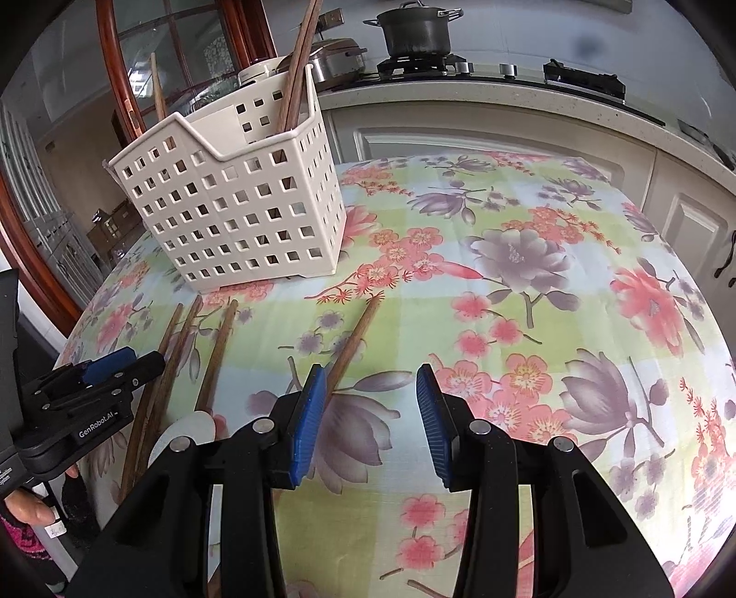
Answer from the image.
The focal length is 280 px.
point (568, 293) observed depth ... 15.6 cm
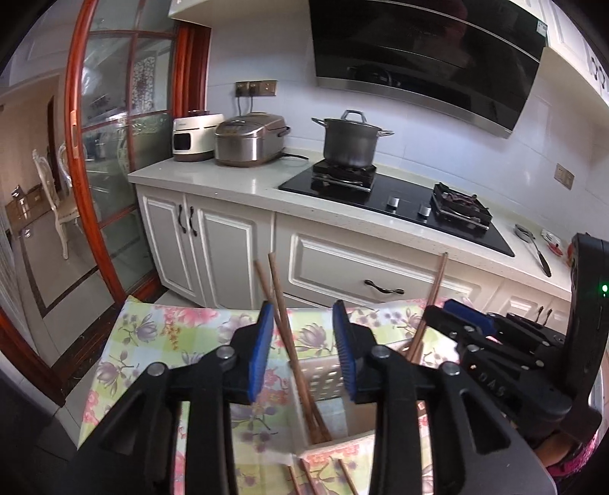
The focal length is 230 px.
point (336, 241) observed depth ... 66.9 cm
